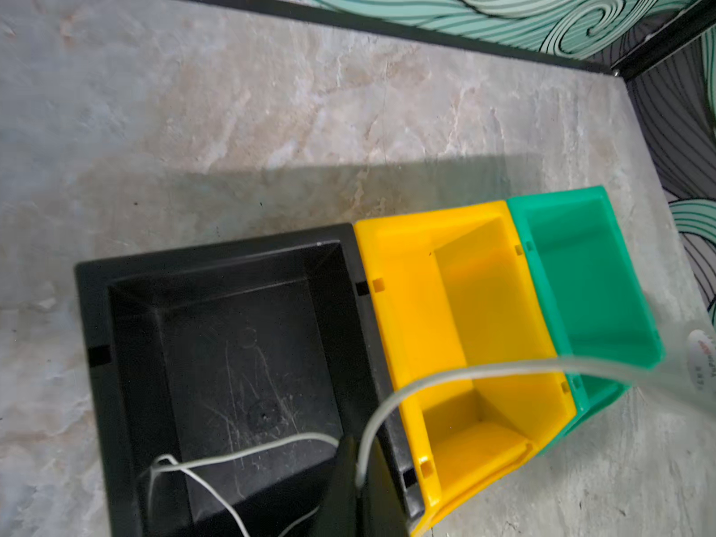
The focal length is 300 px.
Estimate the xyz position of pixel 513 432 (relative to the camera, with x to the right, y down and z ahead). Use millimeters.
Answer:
(117, 116, 227)

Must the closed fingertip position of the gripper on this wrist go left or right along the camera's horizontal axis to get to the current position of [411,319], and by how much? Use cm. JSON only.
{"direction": "right", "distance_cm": 4.6}

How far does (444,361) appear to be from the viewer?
254 millimetres

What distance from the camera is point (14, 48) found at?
0.19 meters

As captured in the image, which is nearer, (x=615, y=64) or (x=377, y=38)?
(x=377, y=38)

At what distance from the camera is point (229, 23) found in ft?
0.83

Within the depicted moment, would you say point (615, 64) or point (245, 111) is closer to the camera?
point (245, 111)

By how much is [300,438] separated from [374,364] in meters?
0.09

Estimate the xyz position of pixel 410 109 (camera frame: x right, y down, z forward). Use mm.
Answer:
(52, -149, 308)

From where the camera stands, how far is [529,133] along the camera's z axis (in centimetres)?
37.4

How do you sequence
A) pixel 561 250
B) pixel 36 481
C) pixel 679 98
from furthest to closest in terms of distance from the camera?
pixel 679 98, pixel 561 250, pixel 36 481

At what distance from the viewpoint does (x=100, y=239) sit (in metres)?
0.19

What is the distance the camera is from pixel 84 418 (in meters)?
0.16

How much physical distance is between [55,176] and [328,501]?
238mm

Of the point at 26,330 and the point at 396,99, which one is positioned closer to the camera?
the point at 26,330

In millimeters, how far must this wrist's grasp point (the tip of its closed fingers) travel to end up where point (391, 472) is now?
69

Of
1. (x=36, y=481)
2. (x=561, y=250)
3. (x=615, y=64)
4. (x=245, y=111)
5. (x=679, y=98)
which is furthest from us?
(x=615, y=64)

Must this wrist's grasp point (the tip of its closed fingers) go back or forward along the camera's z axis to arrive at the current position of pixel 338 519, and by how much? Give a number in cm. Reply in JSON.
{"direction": "back", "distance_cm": 3.2}

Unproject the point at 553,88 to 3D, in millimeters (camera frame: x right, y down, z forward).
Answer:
(264, -226, 417)

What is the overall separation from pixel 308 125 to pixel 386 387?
21.0 cm

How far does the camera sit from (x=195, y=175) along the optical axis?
0.21m

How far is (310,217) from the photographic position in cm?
24.1

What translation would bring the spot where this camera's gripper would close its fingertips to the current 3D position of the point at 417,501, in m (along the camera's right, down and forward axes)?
(0.030, 0.051, 0.050)

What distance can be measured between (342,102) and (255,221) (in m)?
0.14

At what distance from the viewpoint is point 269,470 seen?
18.8 cm

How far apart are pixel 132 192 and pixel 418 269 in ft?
0.71

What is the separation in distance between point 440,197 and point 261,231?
17.3 cm
